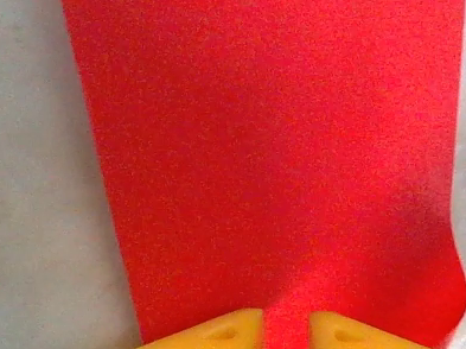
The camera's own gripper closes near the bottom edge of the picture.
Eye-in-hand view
Question: State the lateral offset of the red paper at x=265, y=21 with respect to the gripper tips.
Answer: Left 4mm.

Question: If I'm looking through this camera, how far away is the red paper?
Answer: 83mm.

Question: Do the fingers need to come up or go down in the wrist cam's view to aim at the red paper?
Answer: Up.

